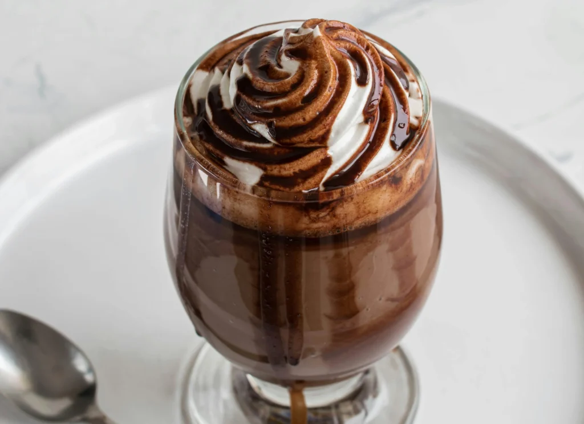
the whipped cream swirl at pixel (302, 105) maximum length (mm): 68
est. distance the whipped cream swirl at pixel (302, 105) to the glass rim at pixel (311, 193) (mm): 27
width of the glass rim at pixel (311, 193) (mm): 66
